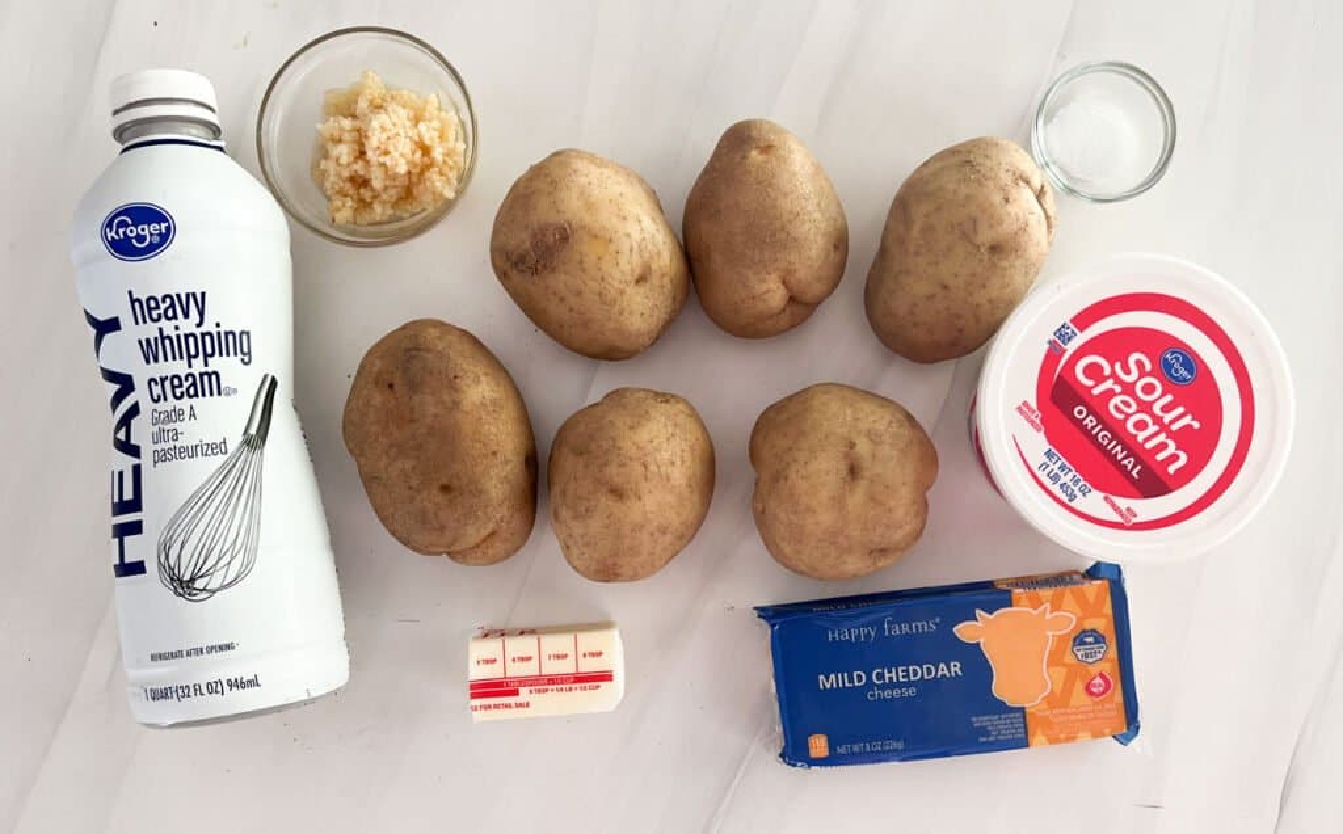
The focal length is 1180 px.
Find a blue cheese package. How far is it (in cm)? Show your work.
Pixel: (955, 668)
Opposite edges: (775, 686), (1127, 652)
Span in pixels = sqrt((1127 - 775)^2 + (686 - 652)^2) = 354 px
True span: about 13.5 cm
Depth = focal length * true span / span in pixels = 1180 * 13.5 / 354 = 45.0 cm
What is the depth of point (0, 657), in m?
0.470
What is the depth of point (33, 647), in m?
0.471
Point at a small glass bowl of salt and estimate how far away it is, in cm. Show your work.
Pixel: (1104, 131)
Opposite edges: (1034, 156), (1173, 108)
Span in pixels = sqrt((1173 - 1034)^2 + (156 - 108)^2) = 147 px
True span: about 5.9 cm
Depth = focal length * true span / span in pixels = 1180 * 5.9 / 147 = 47.4 cm
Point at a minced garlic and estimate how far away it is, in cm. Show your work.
Pixel: (386, 154)
Opposite edges: (319, 155), (464, 151)
Span in pixels = sqrt((464 - 319)^2 + (155 - 151)^2) = 145 px
True span: about 5.5 cm
Depth = focal length * true span / span in pixels = 1180 * 5.5 / 145 = 44.8 cm
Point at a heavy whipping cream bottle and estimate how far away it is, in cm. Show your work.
Pixel: (201, 420)
Opposite edges: (158, 70), (243, 710)
Span in pixels = sqrt((243 - 158)^2 + (710 - 70)^2) = 646 px
True span: about 22.3 cm
Depth = focal length * true span / span in pixels = 1180 * 22.3 / 646 = 40.7 cm
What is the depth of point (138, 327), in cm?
40.6
